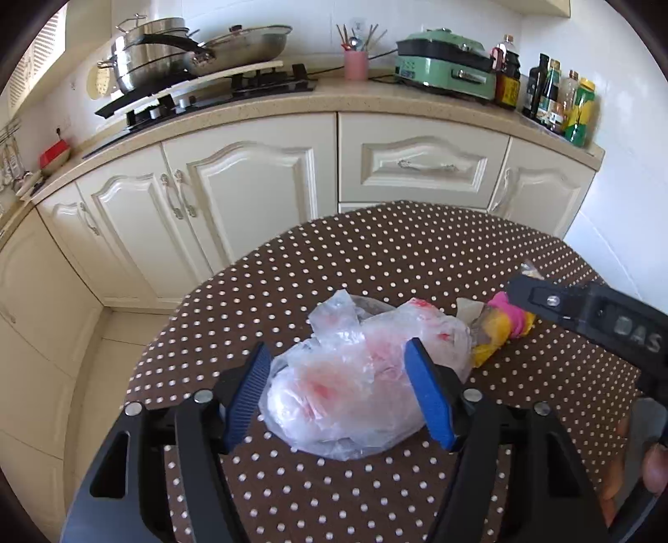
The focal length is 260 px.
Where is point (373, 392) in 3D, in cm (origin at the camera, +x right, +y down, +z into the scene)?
(1.7, 5.2, 10.7)

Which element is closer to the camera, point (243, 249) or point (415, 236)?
point (415, 236)

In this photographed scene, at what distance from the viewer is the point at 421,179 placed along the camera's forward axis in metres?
0.53

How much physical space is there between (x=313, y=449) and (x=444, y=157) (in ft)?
1.89

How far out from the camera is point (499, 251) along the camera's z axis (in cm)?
22.5

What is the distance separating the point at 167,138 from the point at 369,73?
0.70m

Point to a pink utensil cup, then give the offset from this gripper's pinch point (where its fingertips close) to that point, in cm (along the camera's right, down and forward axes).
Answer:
[356, 65], offset (6.4, -72.2, 48.3)

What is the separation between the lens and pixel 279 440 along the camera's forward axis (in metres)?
0.12

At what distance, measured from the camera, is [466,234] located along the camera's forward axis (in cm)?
24.0

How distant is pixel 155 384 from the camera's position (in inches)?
5.56

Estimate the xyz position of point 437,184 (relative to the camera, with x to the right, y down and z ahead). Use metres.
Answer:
(0.237, -0.222, 0.541)

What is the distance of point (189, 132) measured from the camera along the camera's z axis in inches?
16.58

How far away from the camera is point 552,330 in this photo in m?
0.16

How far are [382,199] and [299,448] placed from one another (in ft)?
1.84

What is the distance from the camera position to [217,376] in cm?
14.8

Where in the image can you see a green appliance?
(447, 63)

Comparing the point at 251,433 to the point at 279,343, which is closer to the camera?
the point at 251,433

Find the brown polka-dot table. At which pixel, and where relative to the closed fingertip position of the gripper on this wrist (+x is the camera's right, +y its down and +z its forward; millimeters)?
(418, 259), offset (71, -52, 85)

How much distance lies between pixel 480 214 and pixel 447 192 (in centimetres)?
33.2

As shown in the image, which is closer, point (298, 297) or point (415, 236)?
point (298, 297)
